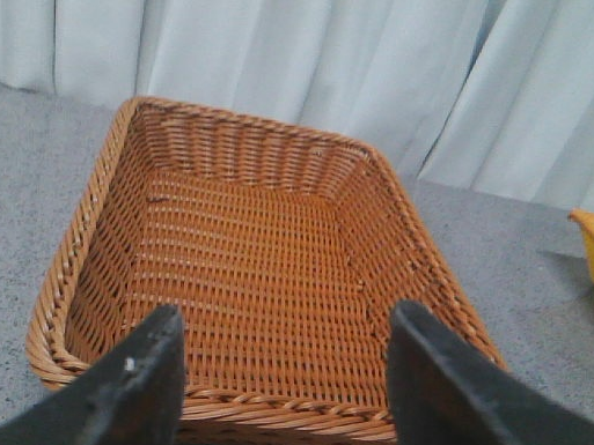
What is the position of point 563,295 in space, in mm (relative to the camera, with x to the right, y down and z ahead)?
(254, 69, 556)

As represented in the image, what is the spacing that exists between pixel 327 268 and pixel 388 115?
0.817 ft

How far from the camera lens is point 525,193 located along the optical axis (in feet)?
2.412

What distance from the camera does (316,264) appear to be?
447mm

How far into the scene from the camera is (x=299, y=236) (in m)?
0.474

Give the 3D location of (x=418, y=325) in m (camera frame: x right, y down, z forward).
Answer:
(0.022, 0.019, 0.107)

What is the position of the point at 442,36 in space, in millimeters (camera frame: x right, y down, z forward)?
(148, -190, 582)

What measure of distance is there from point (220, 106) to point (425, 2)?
23.1 centimetres

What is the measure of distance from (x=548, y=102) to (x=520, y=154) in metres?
0.069

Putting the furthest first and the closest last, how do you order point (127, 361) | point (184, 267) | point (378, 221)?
point (378, 221), point (184, 267), point (127, 361)

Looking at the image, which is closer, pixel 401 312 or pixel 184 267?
pixel 401 312

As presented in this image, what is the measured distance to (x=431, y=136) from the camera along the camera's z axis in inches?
25.82

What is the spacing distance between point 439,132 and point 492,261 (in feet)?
0.560

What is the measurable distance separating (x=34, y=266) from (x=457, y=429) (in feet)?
1.119

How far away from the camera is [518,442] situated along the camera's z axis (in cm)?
7.0

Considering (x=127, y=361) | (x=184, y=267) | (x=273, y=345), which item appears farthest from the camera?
(x=184, y=267)

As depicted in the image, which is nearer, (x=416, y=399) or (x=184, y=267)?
(x=416, y=399)

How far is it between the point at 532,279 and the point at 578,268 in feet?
0.279

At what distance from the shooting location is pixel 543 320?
505mm

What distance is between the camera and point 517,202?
2.388 ft

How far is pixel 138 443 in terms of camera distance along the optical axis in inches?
3.27

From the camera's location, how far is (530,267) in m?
0.583
